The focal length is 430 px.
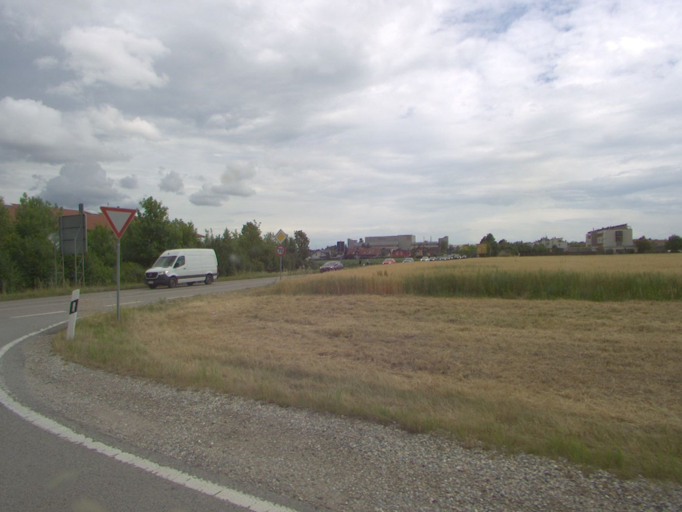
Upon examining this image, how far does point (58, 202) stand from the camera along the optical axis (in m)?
38.7

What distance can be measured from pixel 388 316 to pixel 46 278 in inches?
1163

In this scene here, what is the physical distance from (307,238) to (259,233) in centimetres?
1601

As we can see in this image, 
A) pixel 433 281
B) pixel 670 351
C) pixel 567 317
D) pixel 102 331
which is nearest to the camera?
pixel 670 351

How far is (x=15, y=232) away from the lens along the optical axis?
33.1 m

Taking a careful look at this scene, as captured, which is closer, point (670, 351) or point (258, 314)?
point (670, 351)

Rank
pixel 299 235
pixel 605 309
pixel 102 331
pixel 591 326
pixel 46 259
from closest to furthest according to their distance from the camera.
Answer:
pixel 102 331
pixel 591 326
pixel 605 309
pixel 46 259
pixel 299 235

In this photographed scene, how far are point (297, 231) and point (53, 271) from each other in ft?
148

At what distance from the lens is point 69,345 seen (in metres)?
7.48

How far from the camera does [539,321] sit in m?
10.6

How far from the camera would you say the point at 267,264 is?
5994 cm

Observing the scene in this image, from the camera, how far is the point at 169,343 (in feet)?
26.5

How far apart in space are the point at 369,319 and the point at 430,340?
299 centimetres

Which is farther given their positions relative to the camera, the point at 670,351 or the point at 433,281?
the point at 433,281

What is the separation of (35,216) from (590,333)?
40781 mm

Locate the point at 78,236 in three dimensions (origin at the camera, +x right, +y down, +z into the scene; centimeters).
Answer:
(-1708, -118, 2764)

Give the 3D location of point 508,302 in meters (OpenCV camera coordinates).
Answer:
(5.62, 1.53, 14.50)

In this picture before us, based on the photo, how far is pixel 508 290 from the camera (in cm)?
1655

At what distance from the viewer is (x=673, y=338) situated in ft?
28.4

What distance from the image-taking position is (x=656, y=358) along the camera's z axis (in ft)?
22.2

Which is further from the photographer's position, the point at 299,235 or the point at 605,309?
the point at 299,235

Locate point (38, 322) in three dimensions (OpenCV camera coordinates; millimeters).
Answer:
(-7804, 1632, 10887)

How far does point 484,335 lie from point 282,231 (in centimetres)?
1597
